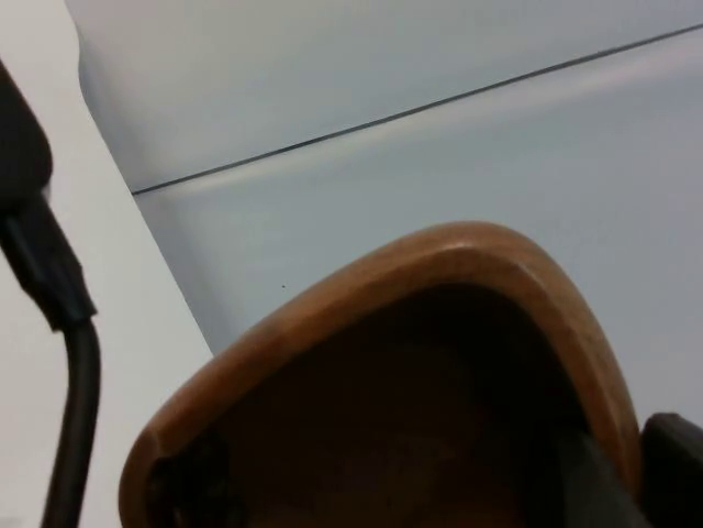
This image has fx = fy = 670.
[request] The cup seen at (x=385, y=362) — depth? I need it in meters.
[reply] about 0.121 m
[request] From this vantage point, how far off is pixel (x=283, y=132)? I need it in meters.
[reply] about 0.513 m
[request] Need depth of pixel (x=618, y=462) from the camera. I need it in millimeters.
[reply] about 105 mm
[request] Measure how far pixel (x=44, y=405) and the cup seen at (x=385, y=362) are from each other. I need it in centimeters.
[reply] about 37.2 cm
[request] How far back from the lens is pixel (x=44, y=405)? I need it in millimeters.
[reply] about 428 mm
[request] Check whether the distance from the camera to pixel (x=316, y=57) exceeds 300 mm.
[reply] yep
